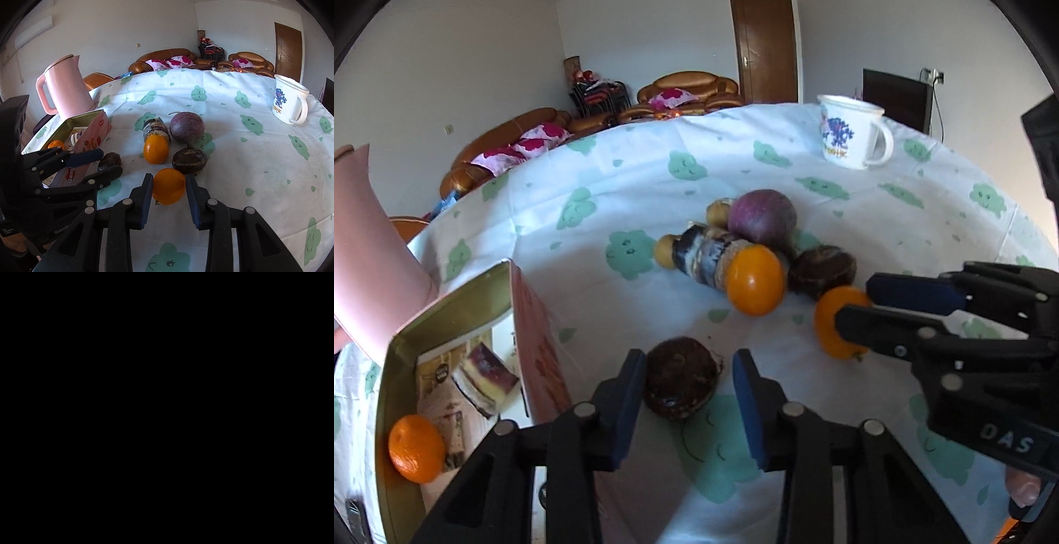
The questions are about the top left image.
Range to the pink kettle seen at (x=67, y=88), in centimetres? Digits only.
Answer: 27.3
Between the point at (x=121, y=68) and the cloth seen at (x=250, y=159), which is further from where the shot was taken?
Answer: point at (x=121, y=68)
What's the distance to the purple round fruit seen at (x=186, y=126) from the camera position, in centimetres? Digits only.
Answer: 17.0
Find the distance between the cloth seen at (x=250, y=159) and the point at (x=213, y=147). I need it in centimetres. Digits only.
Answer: 6.0
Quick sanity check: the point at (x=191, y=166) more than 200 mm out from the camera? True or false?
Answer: false
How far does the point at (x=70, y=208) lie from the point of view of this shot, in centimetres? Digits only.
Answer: 7.1
